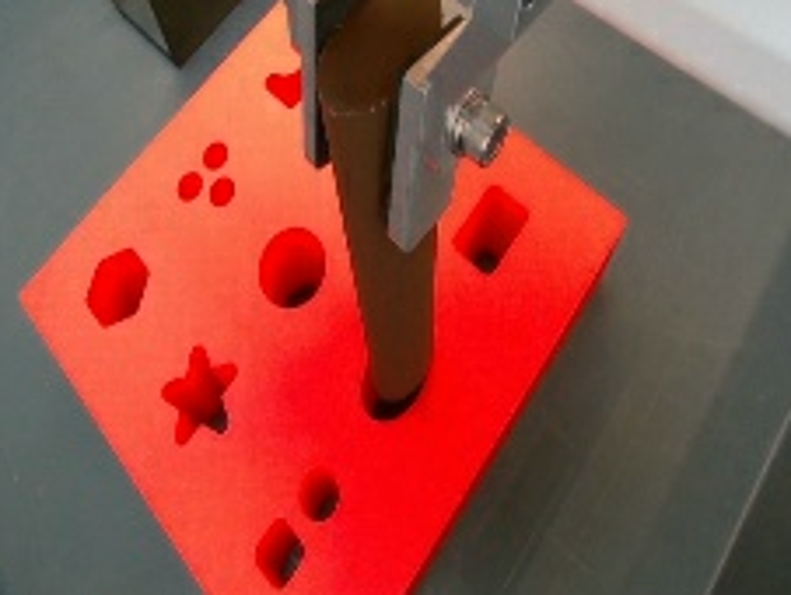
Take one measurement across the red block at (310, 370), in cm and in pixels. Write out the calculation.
True span ≈ 23.4 cm
Opposite edges: (78, 228), (478, 473)
Span in pixels = √((478 − 78)² + (473 − 228)²) = 469 px
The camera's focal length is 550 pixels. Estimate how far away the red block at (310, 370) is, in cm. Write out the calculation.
Depth = focal length × true span ÷ span in pixels = 550 × 23.4 ÷ 469 = 27.4 cm
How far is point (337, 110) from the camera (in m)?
0.123
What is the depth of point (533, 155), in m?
0.285
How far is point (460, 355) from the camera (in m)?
0.254
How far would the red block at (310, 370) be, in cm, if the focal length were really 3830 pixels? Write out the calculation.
Depth = focal length × true span ÷ span in pixels = 3830 × 23.4 ÷ 469 = 191.1 cm
